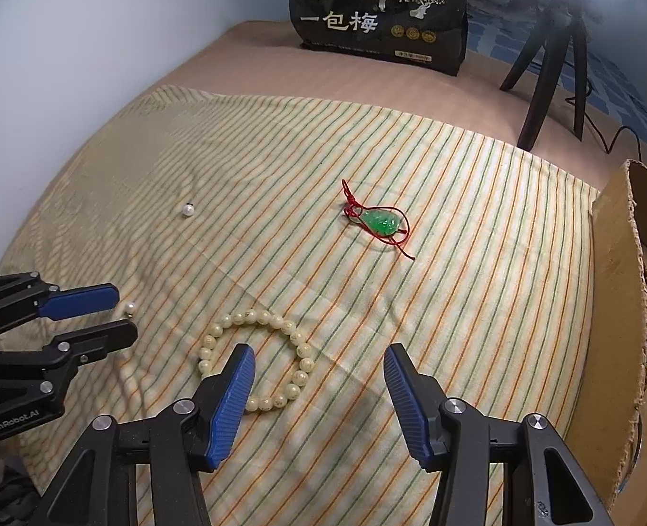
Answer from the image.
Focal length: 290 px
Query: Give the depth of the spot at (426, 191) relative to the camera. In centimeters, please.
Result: Approximately 18.5 centimeters.
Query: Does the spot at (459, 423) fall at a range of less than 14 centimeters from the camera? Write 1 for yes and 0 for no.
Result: 1
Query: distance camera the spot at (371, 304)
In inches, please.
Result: It's about 5.9 inches away.
